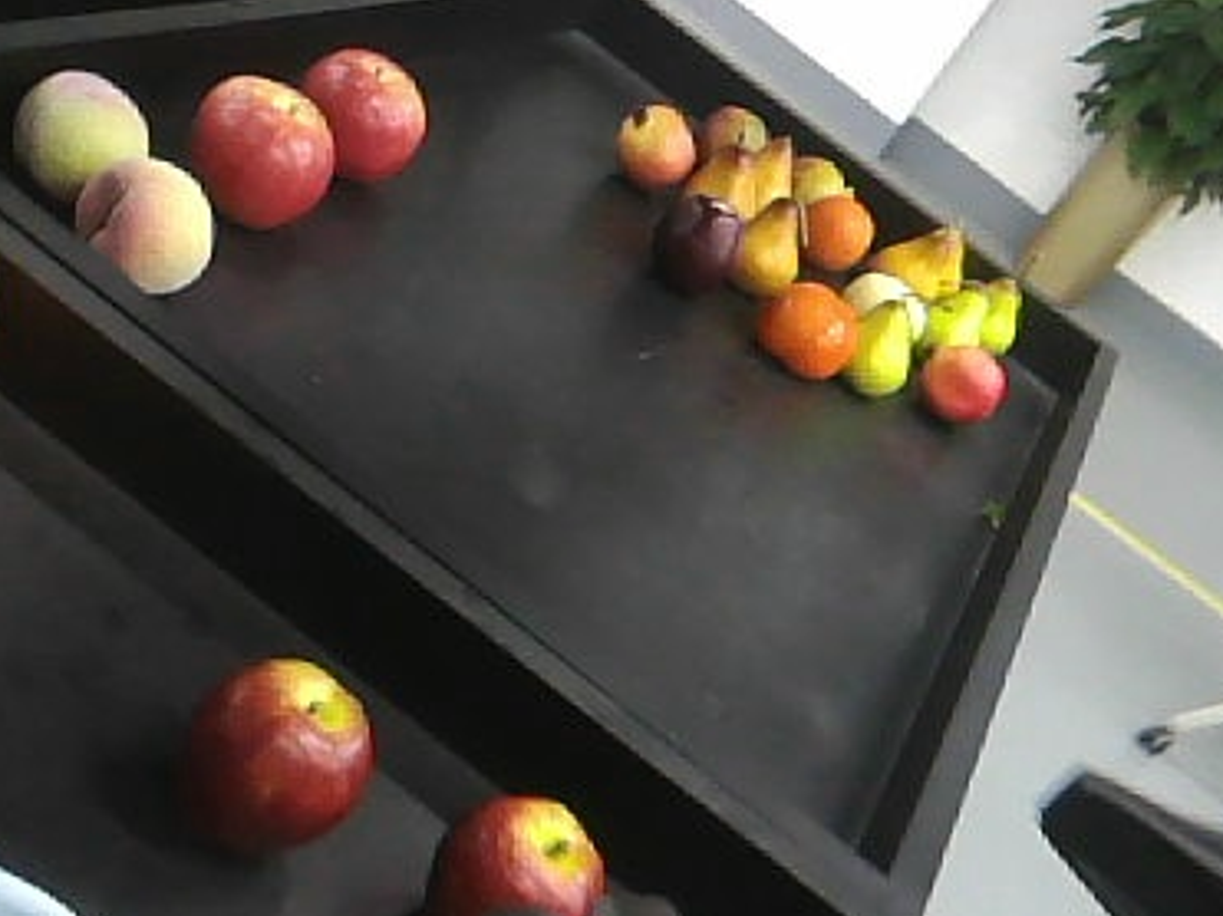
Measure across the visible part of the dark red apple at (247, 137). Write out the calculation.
Physical size ~ 9.7 cm
Opposite edges: (205, 94), (314, 204)
Size in the image = sqrt((314 - 205)**2 + (204 - 94)**2) = 155 px
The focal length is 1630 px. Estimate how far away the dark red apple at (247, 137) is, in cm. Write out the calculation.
Distance from the camera = focal length * physical size / size in the image = 1630 * 9.7 / 155 = 102.0 cm
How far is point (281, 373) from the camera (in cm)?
99.1
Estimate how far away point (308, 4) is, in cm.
128.7
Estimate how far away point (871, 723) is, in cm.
107.5
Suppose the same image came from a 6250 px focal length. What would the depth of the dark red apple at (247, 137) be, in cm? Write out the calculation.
Distance from the camera = focal length * physical size / size in the image = 6250 * 9.7 / 155 = 391.1 cm
